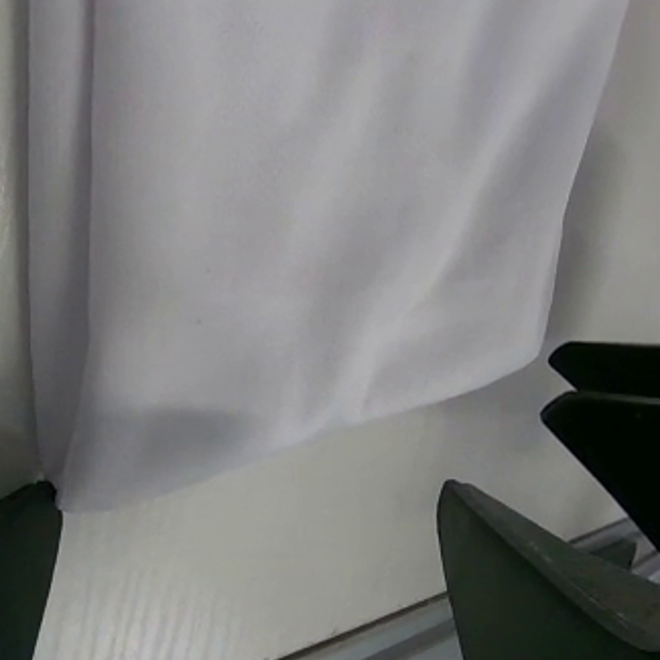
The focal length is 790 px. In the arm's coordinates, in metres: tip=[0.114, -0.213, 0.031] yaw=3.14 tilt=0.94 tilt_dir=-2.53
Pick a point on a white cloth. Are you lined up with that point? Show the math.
White cloth: at (311, 120)
Where the gripper would land if it went straight down: (154, 470)
Offset right in the image ≈ 0.049 m
Offset up in the image ≈ 0.065 m
Image right, in the arm's axes = (cos(yaw), sin(yaw)) = (cos(3.14), sin(3.14)) = (-1.000, 0.002)
Image up, in the arm's axes = (-sin(yaw), cos(yaw)) = (-0.002, -1.000)
Move = offset right · image right + offset up · image up = 0.049 · (-1.000, 0.002) + 0.065 · (-0.002, -1.000) = (-0.049, -0.065) m
New position = tip + move = (0.114, -0.213) + (-0.049, -0.065) = (0.065, -0.278) m
Distance to move = √((-0.049)² + (-0.065)²) = 0.081 m
Lined up (within 0.02 m)? 0.081 ≥ 0.02, so no
